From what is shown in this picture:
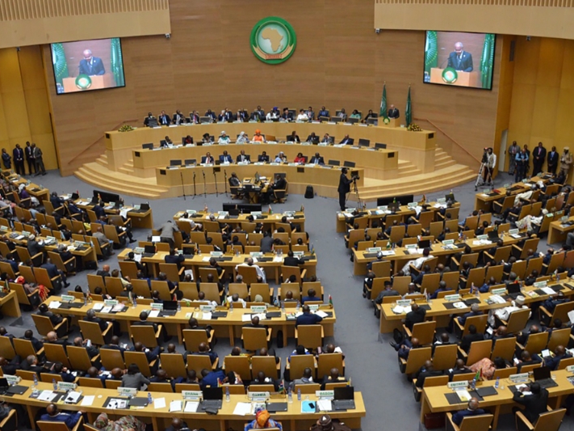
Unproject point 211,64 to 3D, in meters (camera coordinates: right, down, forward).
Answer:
(-3.46, -6.89, 27.48)

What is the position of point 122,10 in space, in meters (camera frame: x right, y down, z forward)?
(-6.83, -8.50, 24.99)

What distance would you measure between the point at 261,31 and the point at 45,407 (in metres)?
20.5

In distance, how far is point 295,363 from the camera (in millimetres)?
11124

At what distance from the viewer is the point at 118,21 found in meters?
25.0

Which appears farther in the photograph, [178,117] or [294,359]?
[178,117]

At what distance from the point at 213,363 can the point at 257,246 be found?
5268 mm

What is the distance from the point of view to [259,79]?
27807 mm

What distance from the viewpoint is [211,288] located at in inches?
548

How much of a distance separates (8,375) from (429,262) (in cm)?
974

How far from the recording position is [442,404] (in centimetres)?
983

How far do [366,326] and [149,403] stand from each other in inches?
212

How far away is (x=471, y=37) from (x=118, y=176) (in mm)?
14748

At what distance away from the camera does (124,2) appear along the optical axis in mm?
24957

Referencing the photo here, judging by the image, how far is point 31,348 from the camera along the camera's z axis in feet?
38.6

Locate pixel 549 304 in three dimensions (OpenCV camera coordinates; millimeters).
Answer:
(5645, 1911, 12896)

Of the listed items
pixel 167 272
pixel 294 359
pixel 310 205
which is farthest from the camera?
pixel 310 205

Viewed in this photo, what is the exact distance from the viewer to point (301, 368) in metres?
11.2

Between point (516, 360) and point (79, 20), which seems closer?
point (516, 360)

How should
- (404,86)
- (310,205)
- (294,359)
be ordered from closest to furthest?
(294,359) < (310,205) < (404,86)

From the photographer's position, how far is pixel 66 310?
13279 millimetres

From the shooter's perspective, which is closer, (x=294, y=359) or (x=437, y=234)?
(x=294, y=359)

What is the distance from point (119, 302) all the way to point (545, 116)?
17.6 metres
